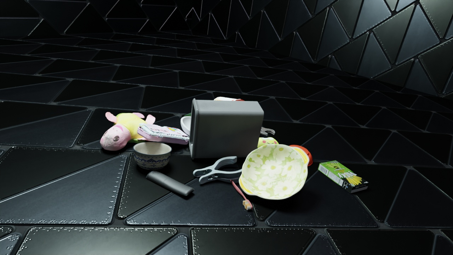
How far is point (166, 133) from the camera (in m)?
1.077
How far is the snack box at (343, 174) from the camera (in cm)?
109.8
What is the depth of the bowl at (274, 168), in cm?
96.3
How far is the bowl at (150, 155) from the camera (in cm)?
99.4
